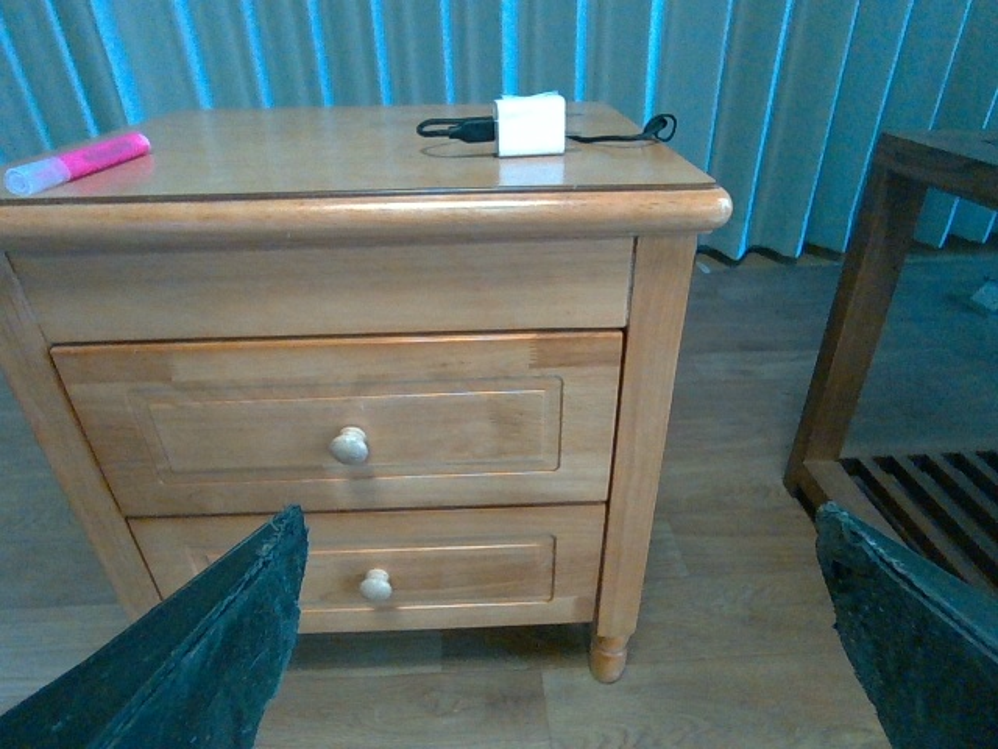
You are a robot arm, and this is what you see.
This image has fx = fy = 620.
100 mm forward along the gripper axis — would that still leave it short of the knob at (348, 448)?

Yes.

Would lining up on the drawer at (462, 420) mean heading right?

No.

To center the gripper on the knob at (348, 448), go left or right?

Left, I think.

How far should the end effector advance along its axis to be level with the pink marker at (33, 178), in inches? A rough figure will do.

That'd be 11 in.

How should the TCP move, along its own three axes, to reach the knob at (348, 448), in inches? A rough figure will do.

The gripper should go 4 in left, 7 in down and 10 in forward.

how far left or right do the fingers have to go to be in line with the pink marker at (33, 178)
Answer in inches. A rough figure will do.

Estimate: 11 in left.

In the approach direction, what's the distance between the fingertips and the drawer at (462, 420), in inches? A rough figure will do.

11 in more.

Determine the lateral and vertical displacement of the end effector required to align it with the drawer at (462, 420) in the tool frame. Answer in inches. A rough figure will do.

Move 1 in left and 7 in down.

